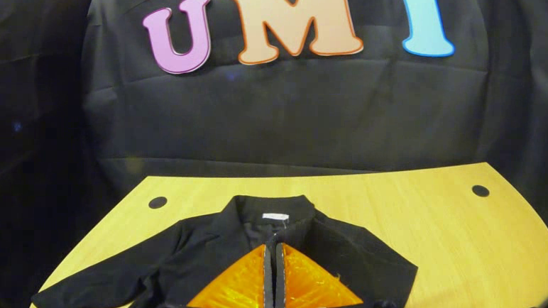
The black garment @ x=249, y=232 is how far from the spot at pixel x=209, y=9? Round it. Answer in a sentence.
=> Between the spot at pixel x=209, y=9 and the black garment @ x=249, y=232, the distance is 72 cm.
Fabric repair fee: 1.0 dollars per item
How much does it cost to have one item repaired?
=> The repair fee is 1.0 dollars per item.
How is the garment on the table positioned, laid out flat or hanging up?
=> Laid out flat
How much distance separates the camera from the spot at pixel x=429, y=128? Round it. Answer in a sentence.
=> The camera sees the spot at pixel x=429, y=128 at a depth of 59 cm.
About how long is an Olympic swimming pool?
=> 50 metres
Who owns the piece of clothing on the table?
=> I can't tell from the photo who owns it.
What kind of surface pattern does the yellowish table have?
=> A light wood grain
